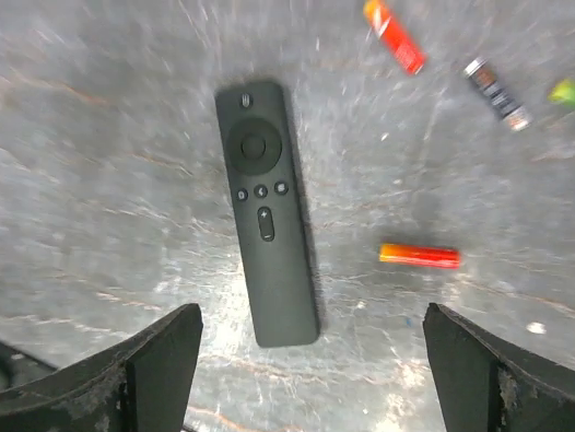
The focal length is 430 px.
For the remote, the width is 0.038 meters.
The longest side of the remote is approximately 0.148 meters.
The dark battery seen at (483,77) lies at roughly 0.215 meters from the camera.
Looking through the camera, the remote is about 0.233 meters away.
